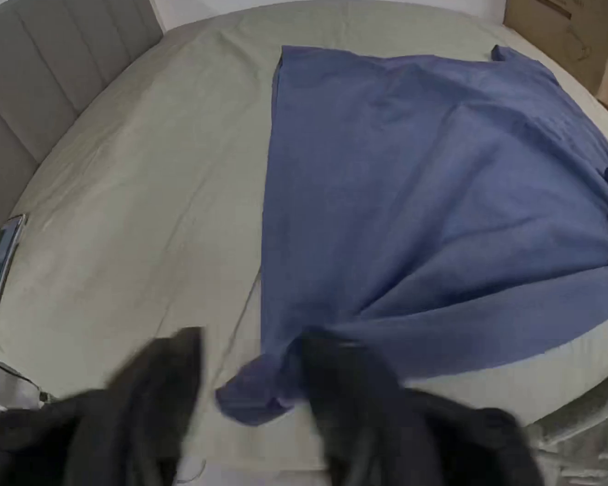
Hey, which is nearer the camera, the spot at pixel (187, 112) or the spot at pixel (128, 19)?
the spot at pixel (187, 112)

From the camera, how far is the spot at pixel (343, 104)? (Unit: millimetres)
Roughly 281 mm.

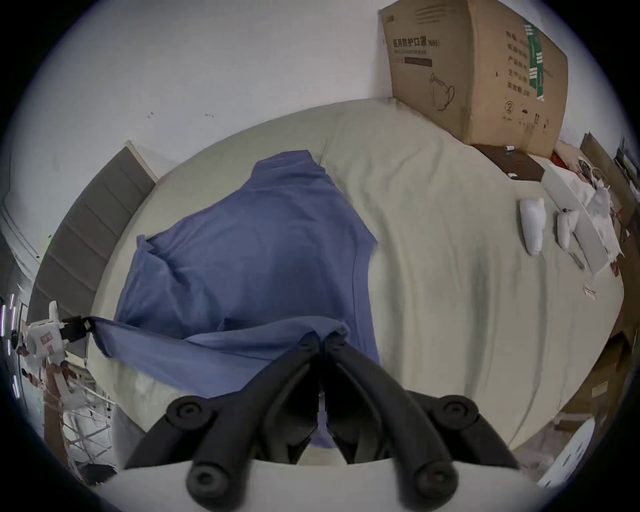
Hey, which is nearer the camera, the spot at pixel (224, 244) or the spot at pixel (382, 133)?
the spot at pixel (224, 244)

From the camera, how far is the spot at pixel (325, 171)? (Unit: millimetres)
Roughly 358 mm.

